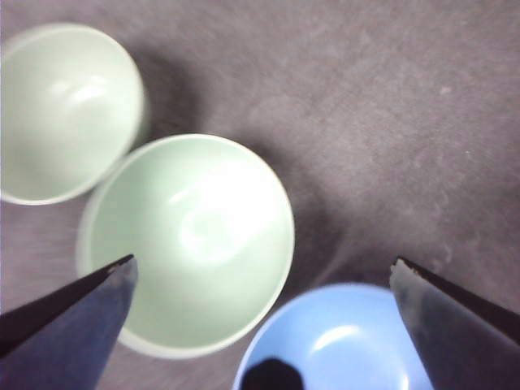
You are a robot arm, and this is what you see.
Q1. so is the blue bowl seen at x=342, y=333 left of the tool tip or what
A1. No

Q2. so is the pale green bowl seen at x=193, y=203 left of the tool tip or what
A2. Yes

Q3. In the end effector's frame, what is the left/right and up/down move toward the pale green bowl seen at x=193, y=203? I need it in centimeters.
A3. 5.6 centimeters to the left, then 3.8 centimeters down

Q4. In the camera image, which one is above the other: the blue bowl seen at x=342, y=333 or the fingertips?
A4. The fingertips

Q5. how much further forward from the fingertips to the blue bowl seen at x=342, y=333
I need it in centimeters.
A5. 8.4 centimeters

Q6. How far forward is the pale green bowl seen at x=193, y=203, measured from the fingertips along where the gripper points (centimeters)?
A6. 14.9 centimeters

